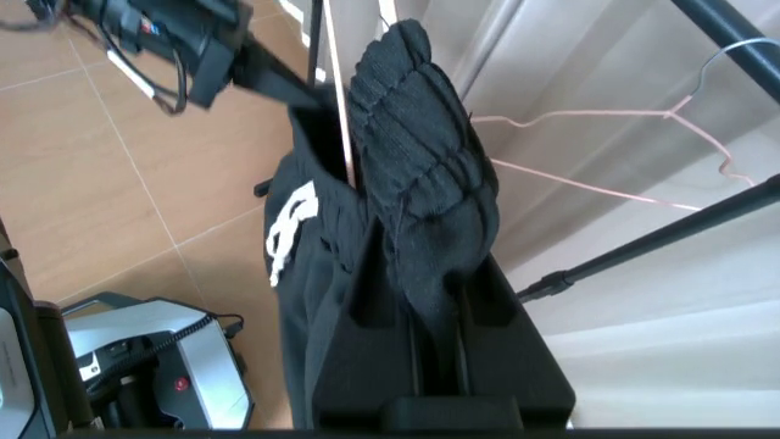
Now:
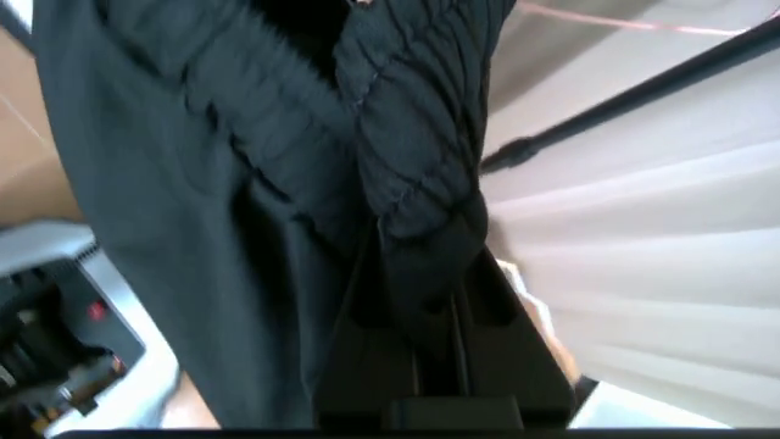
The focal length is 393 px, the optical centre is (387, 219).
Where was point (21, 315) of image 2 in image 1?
[122, 379]
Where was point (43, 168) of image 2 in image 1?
[166, 259]
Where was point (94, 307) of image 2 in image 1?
[180, 383]
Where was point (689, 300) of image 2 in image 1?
out of view
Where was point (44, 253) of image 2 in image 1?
[155, 326]
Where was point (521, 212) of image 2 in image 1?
[568, 351]
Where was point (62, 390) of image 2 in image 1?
out of view
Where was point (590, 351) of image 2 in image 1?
out of view
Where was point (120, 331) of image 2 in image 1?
[194, 407]
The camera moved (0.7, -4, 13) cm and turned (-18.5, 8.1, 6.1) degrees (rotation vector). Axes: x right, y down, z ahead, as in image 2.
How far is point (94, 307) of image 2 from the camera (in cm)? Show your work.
Match in image 1: (180, 383)
Lens distortion: small
Corrected for the turn = (180, 383) rotated by (18.5, -8.1, -6.1) degrees = (138, 278)
Disparity in x = 138 − 94 = 44 px
Pixels from centre = 138 − 387 = -249 px
Depth = (focal length × move right − pixels from centre × move ahead) ÷ disparity = (393 × 0.7 − (-249) × 13) ÷ 44 = (275.1 − (-3237)) ÷ 44 = 3512.1 ÷ 44 = 79.8 cm
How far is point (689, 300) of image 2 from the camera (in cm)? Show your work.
Match in image 1: out of view, so can't triangulate
Estimated depth ≈ 83.1 cm
